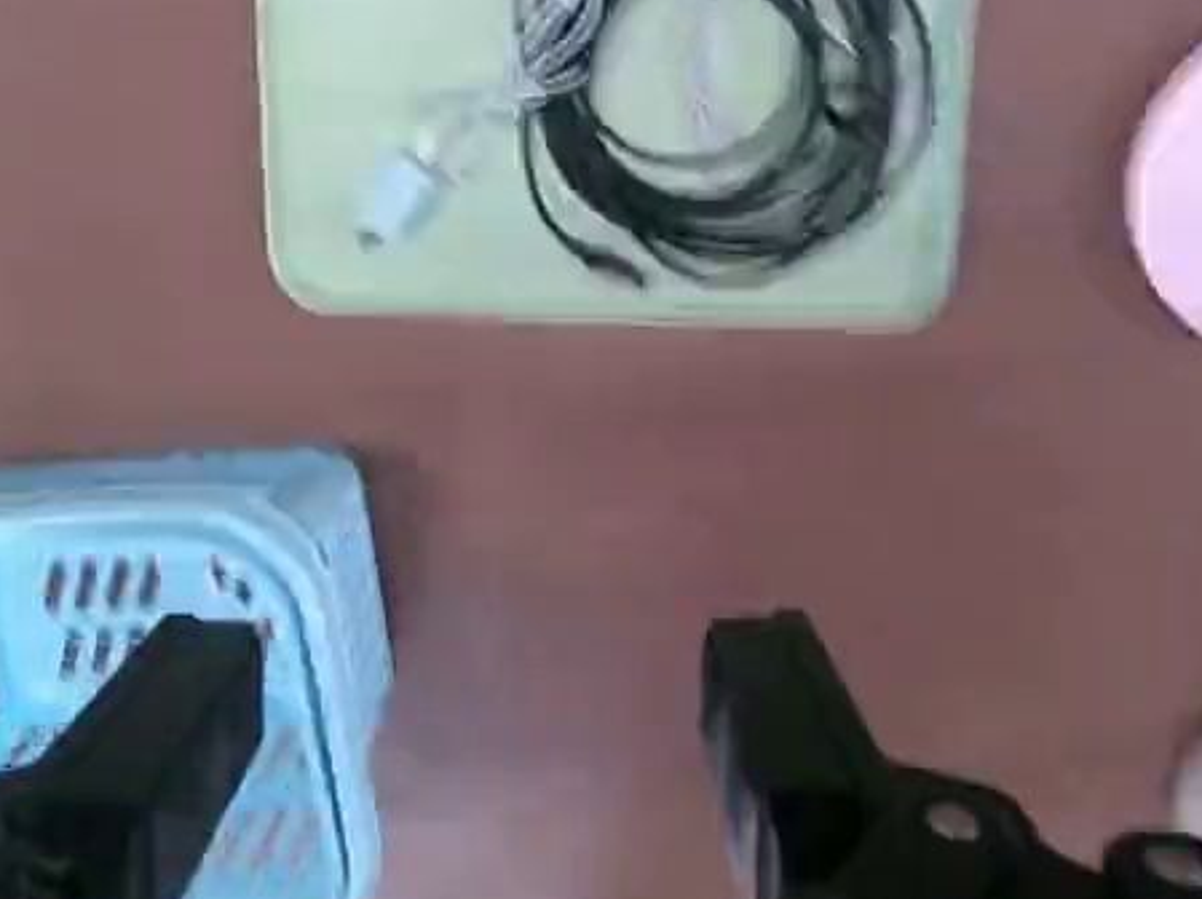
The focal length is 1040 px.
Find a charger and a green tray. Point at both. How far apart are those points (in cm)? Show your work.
Charger: at (408, 191), depth: about 58.5 cm
Green tray: at (335, 30), depth: about 57.1 cm
Difference across the image: about 9.5 cm
Depth difference = 58.5 - 57.1 = 1.4 cm
Distance = sqrt(difference across the image^2 + depth difference^2) = sqrt(9.5^2 + 1.4^2) = 9.6 cm
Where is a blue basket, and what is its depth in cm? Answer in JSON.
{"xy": [14, 646], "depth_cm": 67.0}
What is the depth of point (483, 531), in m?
0.625
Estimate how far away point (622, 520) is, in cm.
61.4
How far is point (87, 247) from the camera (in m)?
0.613
